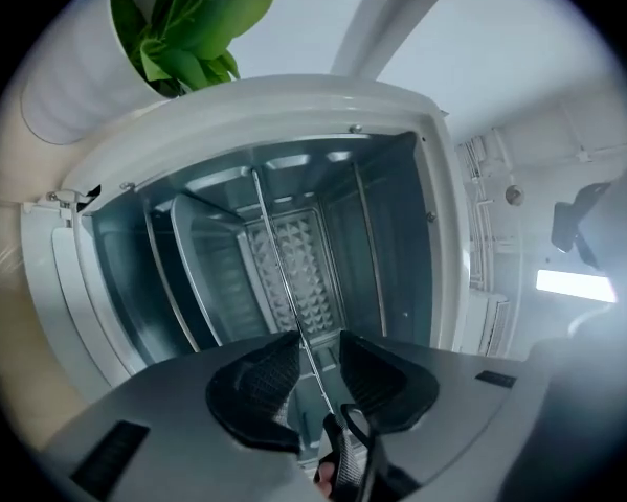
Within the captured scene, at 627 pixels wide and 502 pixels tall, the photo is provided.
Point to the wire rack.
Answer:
[278,288]

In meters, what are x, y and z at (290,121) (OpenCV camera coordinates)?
(-0.011, -0.060, 0.061)

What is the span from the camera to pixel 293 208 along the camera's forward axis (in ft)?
0.944

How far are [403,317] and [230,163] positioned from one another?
196 mm

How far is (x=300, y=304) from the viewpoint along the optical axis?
33.6 centimetres

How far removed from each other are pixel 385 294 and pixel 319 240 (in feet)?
0.635

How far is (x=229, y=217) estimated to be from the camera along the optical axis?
0.177m

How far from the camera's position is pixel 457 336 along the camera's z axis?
96 mm

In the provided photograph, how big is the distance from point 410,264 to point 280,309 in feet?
0.915

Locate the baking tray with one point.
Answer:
[210,277]

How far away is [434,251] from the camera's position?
94mm

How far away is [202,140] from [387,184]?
0.128 m

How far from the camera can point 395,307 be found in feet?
0.485

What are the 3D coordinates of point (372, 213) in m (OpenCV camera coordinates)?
(0.057, -0.037, 0.146)

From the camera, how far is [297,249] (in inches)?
12.60

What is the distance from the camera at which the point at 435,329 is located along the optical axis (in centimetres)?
10.2

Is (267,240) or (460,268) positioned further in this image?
(267,240)

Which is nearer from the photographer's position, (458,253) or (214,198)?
(458,253)

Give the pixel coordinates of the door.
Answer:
(64, 288)

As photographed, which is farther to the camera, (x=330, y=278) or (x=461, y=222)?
(x=330, y=278)
